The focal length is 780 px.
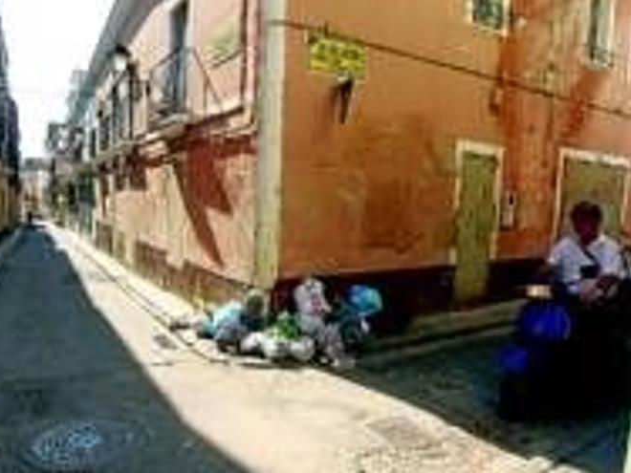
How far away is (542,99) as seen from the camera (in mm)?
12510

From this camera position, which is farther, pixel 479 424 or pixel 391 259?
pixel 391 259

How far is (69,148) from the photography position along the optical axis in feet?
136

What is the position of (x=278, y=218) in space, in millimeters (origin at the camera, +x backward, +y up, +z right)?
(-8861, 207, -419)

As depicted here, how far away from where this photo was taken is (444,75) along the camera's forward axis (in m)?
10.6

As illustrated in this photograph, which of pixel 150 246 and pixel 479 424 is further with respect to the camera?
pixel 150 246

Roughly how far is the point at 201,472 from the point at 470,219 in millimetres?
7100

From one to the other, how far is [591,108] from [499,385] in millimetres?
7648

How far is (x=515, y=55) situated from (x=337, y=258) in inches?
185

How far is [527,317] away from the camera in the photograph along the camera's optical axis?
6567 millimetres

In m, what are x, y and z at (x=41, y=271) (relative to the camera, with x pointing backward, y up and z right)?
(-18.44, -0.84, -6.52)

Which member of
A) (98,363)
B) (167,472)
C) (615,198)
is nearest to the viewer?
(167,472)

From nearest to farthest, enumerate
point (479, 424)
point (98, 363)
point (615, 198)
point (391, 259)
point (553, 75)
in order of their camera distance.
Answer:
point (479, 424) < point (98, 363) < point (391, 259) < point (553, 75) < point (615, 198)

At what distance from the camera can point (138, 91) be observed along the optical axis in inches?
642

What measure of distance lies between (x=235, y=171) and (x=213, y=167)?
1006 millimetres

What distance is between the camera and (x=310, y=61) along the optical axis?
29.5ft

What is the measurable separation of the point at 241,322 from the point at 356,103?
9.78ft

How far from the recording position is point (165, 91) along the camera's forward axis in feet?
43.8

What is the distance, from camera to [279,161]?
8799 mm

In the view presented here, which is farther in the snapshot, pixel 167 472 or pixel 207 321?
pixel 207 321

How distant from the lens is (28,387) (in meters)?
7.26

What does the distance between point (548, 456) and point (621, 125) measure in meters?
10.4

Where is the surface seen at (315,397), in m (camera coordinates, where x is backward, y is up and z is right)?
(-7.15, -1.47, 0.00)
